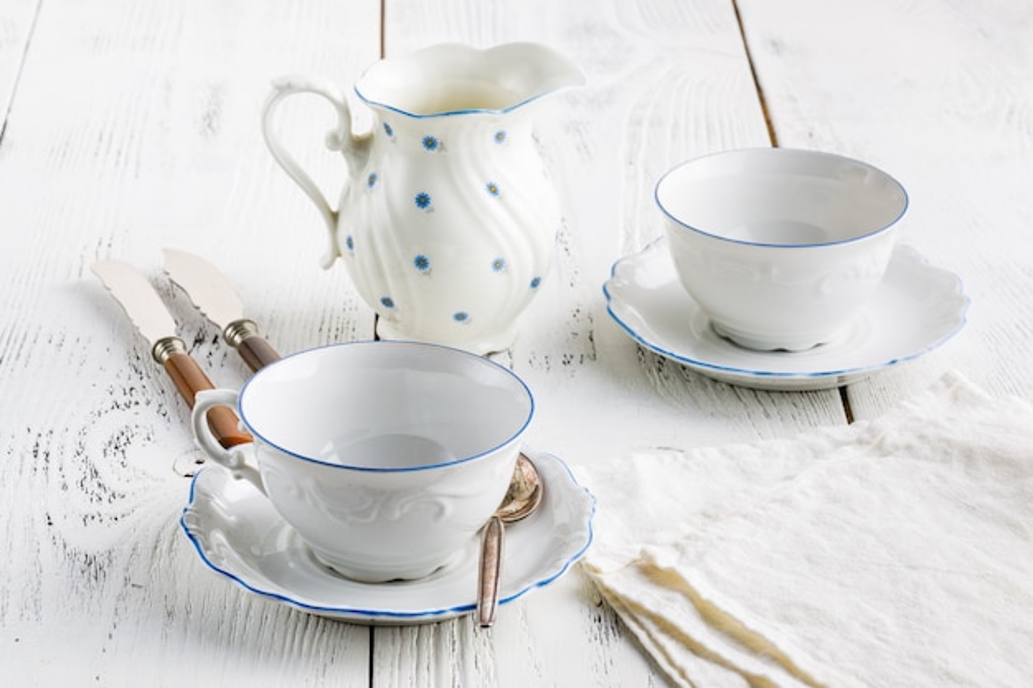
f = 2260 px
[request] Could you tell me the width of the white teacup at x=377, y=451 in inches? No need to be exact.
[reply] 4
[request] closer one? the second white saucer at x=827, y=365 / the silver spoon
[reply] silver spoon
[request] How long is the white saucer at x=329, y=594 in inches? No need to be exact.
[reply] 5
